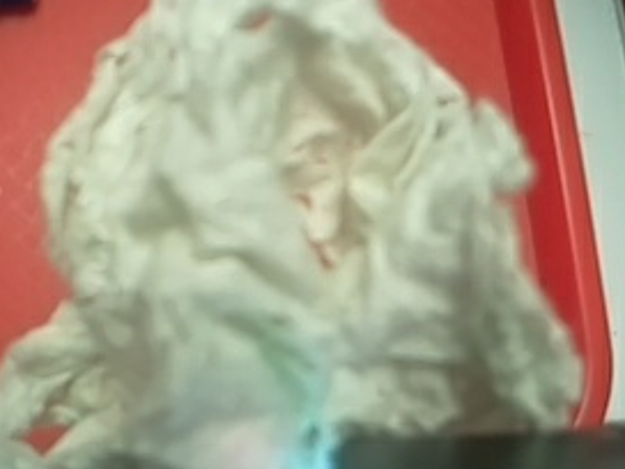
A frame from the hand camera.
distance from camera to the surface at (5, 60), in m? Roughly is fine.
0.29
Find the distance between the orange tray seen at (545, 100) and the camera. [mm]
313
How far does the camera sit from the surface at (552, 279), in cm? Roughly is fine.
31
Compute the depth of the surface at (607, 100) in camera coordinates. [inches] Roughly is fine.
14
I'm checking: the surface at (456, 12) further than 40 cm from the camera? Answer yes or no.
No
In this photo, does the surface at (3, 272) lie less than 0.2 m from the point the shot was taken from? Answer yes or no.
No
